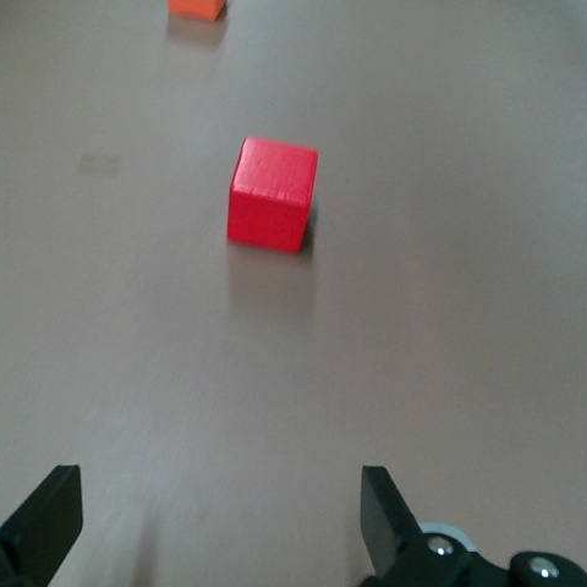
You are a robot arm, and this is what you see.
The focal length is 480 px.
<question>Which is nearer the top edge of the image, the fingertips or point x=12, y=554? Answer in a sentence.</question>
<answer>The fingertips are nearer the top of the image than point x=12, y=554.</answer>
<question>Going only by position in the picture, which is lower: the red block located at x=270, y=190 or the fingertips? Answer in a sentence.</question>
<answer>The fingertips are lower in the picture.</answer>
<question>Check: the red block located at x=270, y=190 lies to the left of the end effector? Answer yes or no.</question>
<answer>no</answer>
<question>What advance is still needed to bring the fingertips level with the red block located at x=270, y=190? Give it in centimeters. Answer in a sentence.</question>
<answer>The gripper's remaining advance to be level with the red block located at x=270, y=190 is 12.6 centimeters.</answer>
